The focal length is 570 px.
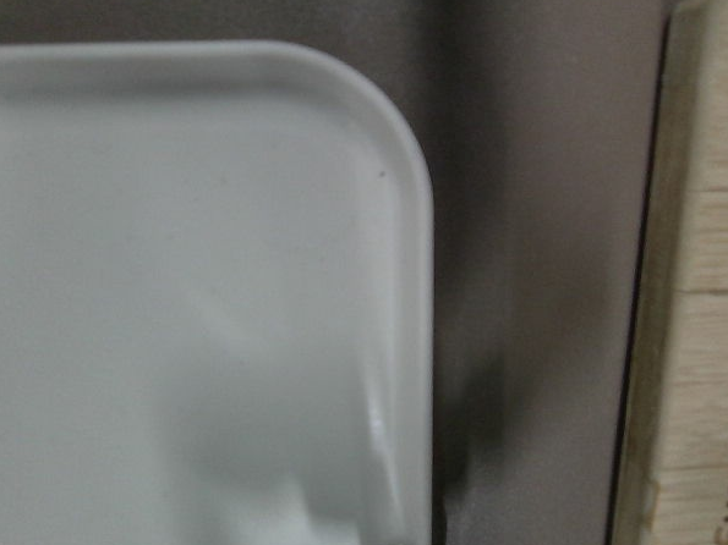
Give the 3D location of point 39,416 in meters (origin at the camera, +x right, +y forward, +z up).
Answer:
(-0.079, 0.137, -0.035)

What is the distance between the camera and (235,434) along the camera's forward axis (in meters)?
0.142

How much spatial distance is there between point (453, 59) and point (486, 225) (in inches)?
1.54

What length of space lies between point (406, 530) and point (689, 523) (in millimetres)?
72

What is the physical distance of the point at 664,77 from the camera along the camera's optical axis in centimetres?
13.0

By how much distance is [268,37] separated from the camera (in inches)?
4.86

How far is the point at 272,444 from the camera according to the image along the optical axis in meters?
0.143

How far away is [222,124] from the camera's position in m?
0.129

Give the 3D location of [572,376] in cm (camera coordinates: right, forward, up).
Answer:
(5.4, 14.7, -2.7)

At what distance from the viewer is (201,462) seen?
143mm

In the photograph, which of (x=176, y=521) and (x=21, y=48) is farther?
(x=176, y=521)

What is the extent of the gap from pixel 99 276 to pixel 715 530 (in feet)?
0.542

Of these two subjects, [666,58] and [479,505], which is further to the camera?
[479,505]

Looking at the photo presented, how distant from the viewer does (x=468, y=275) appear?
139 millimetres

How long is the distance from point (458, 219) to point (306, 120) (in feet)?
0.139

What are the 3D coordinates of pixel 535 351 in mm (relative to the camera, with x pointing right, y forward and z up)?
(44, 145, -20)

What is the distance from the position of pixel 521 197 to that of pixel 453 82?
32 mm

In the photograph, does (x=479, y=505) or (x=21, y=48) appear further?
(x=479, y=505)

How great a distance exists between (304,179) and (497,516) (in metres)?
0.105

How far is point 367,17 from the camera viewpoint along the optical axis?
0.410ft

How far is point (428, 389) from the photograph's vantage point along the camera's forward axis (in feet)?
0.468
